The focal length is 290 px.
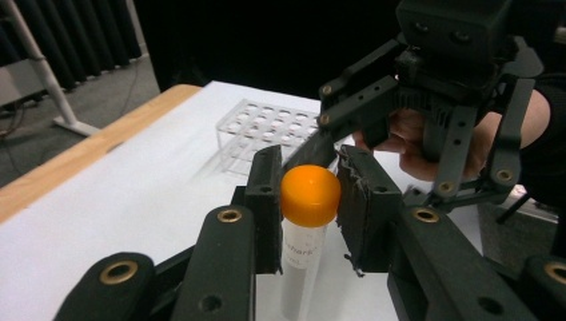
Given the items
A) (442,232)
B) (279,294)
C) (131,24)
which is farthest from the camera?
(131,24)

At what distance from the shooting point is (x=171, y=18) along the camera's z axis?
1.287 meters

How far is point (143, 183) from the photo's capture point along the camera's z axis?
1.248ft

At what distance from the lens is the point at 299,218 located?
0.092 m

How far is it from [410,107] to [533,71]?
57mm

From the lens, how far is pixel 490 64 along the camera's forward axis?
140 millimetres

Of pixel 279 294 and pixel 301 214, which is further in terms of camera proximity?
pixel 279 294

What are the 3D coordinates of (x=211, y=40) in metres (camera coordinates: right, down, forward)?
(-0.316, -0.531, 1.277)

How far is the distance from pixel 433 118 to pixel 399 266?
0.124 metres

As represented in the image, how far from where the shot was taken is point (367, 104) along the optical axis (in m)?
0.166

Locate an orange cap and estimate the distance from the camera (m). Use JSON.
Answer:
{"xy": [310, 194], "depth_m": 0.090}

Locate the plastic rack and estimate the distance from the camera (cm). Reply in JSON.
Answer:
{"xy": [267, 130], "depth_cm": 35.6}

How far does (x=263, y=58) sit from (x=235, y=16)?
18.4 centimetres

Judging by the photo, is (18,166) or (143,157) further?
(18,166)

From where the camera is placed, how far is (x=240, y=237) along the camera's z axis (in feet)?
0.208

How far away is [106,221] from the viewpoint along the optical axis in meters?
0.332

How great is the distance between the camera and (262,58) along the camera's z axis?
3.719ft

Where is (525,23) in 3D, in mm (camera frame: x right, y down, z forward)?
(111, -63, 132)

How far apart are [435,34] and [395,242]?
0.406 ft
